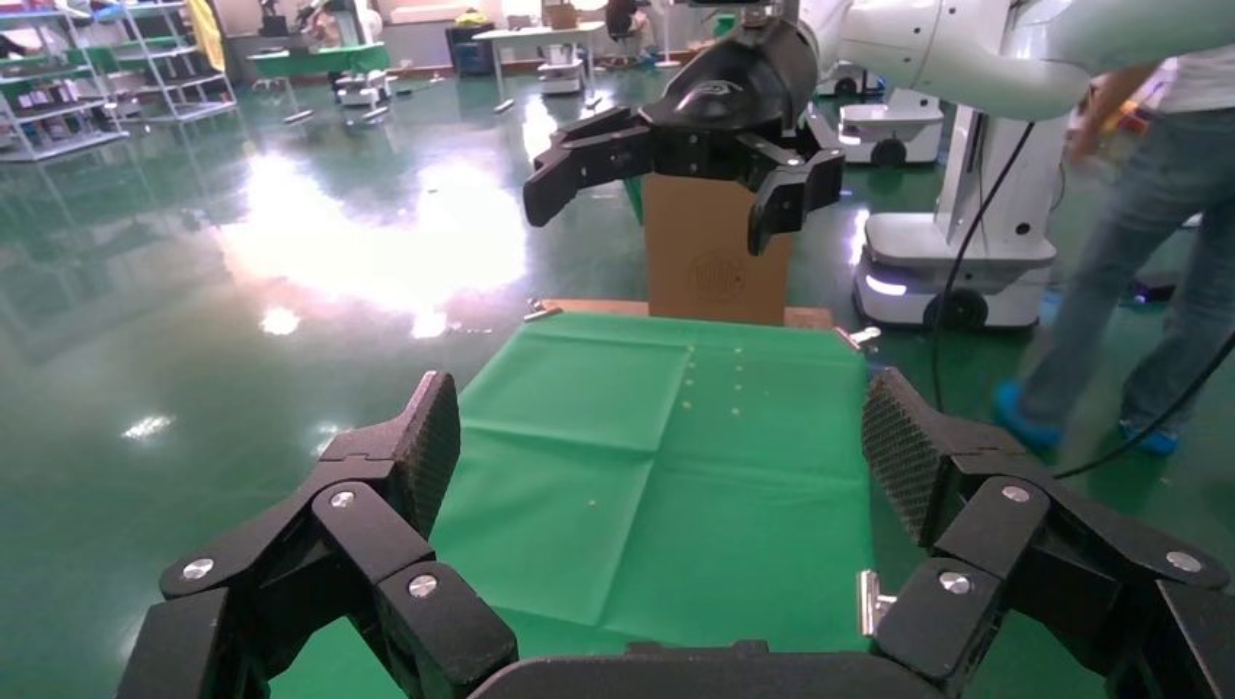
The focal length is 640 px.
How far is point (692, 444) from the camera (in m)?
0.844
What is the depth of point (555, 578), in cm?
66.7
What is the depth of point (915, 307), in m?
2.344
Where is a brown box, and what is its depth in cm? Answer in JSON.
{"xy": [709, 283], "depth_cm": 181.7}
